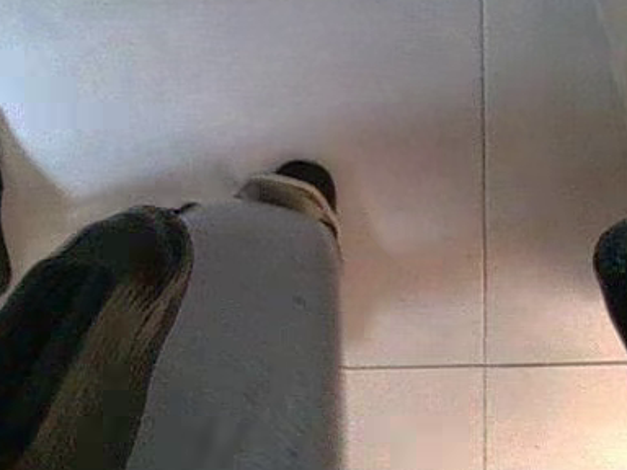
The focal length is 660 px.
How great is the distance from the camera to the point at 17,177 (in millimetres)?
626

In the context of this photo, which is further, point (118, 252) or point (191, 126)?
point (191, 126)

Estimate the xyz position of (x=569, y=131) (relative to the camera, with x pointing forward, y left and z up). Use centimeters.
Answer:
(59.0, -23.5, 9.5)

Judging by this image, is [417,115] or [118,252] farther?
[417,115]

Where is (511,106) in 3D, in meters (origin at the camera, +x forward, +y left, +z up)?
(0.588, -0.181, 0.117)

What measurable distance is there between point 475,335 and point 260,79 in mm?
315

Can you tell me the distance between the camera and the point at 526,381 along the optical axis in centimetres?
63.8

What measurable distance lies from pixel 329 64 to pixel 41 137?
276 millimetres

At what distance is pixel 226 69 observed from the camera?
594mm

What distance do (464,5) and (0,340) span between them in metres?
0.573

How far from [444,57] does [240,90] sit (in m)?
0.188

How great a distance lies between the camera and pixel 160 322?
0.311 ft

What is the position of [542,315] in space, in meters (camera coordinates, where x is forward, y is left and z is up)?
(0.625, -0.218, -0.076)

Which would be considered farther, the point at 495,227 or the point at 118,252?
the point at 495,227

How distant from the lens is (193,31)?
0.589 meters

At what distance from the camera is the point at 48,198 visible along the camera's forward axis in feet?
2.056

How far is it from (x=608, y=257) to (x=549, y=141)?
0.533 metres

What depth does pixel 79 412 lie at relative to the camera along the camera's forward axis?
69 mm

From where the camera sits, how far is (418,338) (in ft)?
2.086

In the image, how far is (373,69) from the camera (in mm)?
587
